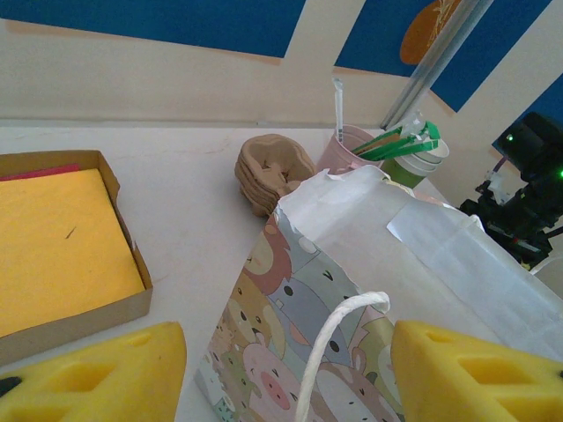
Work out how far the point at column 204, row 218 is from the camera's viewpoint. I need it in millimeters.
492 millimeters
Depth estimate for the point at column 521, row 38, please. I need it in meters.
0.680 meters
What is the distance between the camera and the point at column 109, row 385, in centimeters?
6.1 centimeters
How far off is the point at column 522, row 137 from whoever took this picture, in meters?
0.459 meters
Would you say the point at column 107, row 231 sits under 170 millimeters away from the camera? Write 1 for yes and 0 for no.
0
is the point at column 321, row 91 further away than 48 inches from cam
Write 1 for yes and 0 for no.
0
